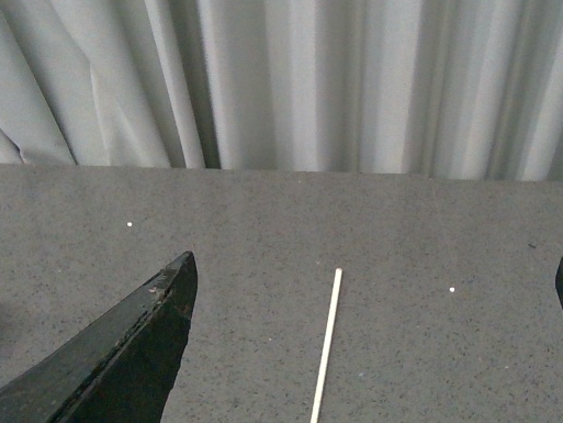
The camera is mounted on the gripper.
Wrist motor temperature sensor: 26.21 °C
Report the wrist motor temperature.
26.21 °C

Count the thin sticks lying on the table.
Just one.

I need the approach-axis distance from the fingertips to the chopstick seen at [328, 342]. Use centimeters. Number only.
20.0

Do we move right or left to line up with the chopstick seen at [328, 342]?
left

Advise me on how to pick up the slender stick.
Grip it gently across its middle.

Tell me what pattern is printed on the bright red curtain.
The curtain is plain grey, not red.

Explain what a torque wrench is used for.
It tightens bolts or nuts to a specific, set torque.

